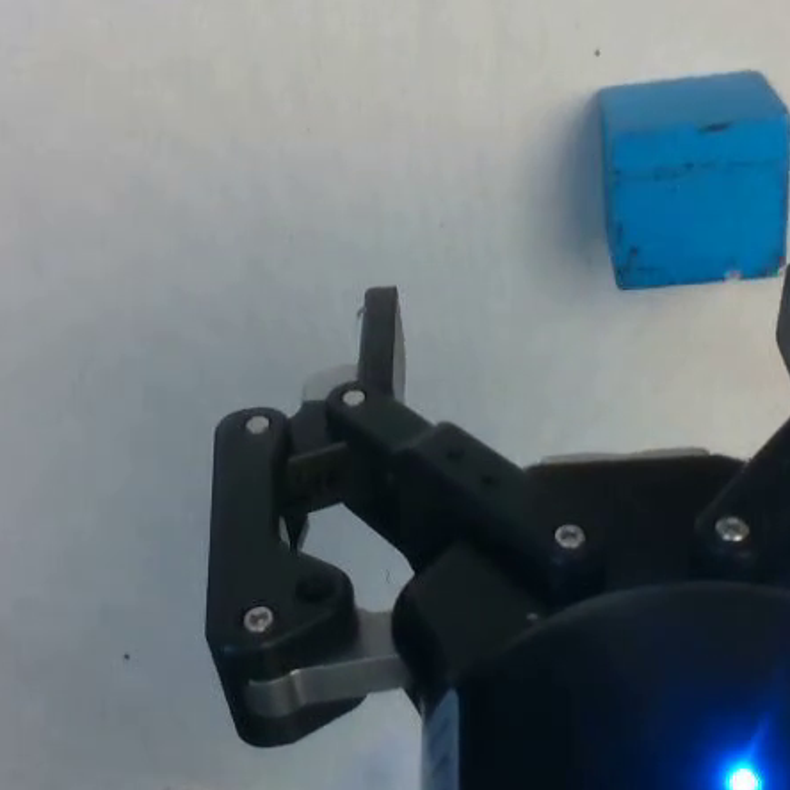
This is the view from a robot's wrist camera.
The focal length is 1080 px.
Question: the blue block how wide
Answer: about 2.0 inches

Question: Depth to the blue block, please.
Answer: about 12.1 inches

